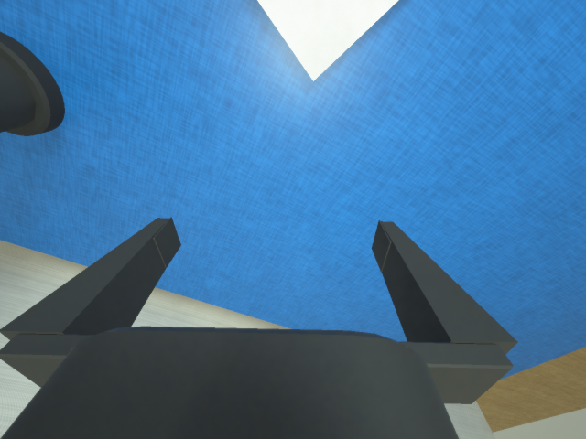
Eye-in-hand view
Relative to the gripper, how far over to the left or right is the spot at (6, 141)?
[A] right: 0.32 m [B] left: 0.32 m
Answer: [B] left: 0.32 m
Relative to the gripper, how far over to the left or right is the spot at (482, 4)?
[A] left: 0.16 m [B] right: 0.16 m
Answer: [B] right: 0.16 m
Relative to the gripper, how far over to the left or right is the spot at (542, 132)?
[A] right: 0.27 m [B] left: 0.27 m
Answer: [A] right: 0.27 m
In the direction the gripper is pointing, how far off is the spot at (6, 141)?
[A] 0.09 m [B] 0.17 m
Answer: [B] 0.17 m
How far in the gripper's pointing direction does the spot at (542, 132) lie beyond the fingertips?
[A] 0.17 m [B] 0.03 m [C] 0.09 m [D] 0.05 m
Answer: [A] 0.17 m
How much further along its pointing direction must the tool tip go to reach the level of the spot at (482, 4)?
[A] 0.02 m [B] 0.16 m [C] 0.09 m [D] 0.05 m
Answer: [B] 0.16 m
